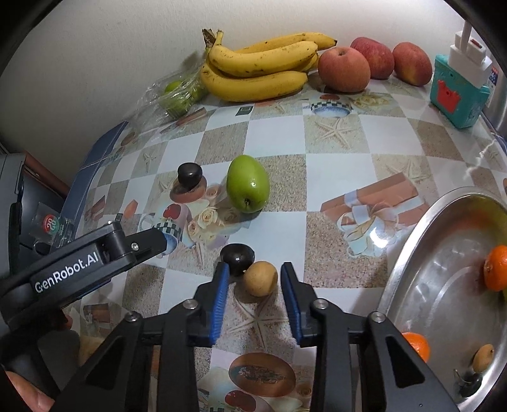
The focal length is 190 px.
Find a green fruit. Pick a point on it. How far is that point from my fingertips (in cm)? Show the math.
Where the fingertips would meet: at (254, 271), depth ≈ 12.9 cm
Green fruit: at (247, 185), depth ≈ 14.8 cm
Forward = object depth − fingertip depth = 14.8 − 12.9 = 1.9 cm
Right of the fingertips ≈ -0.5 cm
Down from the fingertips ≈ -6.2 cm
Total distance = √(forward² + right² + down²) = √(1.9² + (-0.5)² + (-6.2)²) = 6.5 cm
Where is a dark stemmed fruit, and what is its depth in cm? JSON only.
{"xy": [238, 255], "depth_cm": 13.8}
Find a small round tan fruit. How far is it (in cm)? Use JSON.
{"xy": [261, 276], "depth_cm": 12.6}
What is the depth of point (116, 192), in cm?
27.2
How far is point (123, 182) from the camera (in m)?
0.274
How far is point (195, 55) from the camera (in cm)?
28.9
